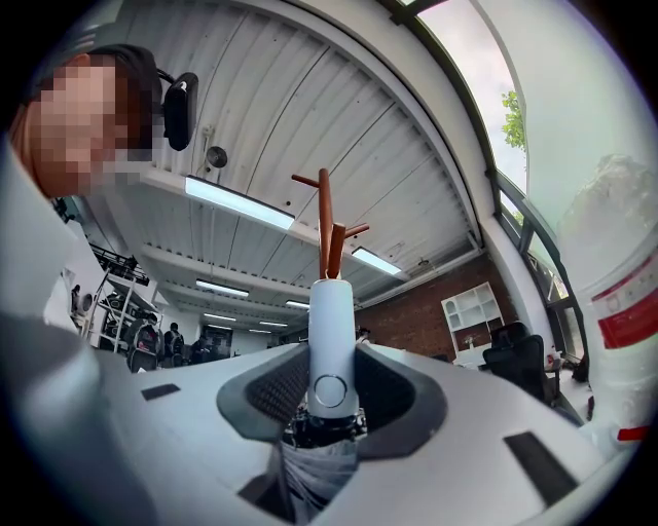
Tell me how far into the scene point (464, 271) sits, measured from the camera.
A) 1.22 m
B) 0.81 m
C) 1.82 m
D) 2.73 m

D

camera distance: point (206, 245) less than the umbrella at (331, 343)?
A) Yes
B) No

B

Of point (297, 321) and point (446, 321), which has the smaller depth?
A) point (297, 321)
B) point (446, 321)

B

